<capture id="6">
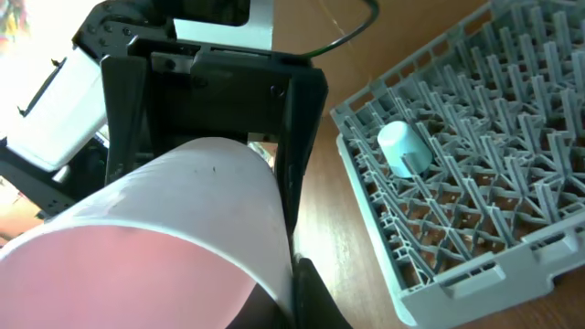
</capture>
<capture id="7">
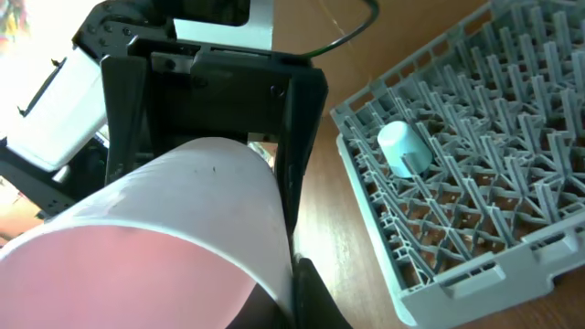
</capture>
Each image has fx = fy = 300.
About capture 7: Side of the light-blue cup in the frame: right.
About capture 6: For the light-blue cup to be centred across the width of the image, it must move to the left.
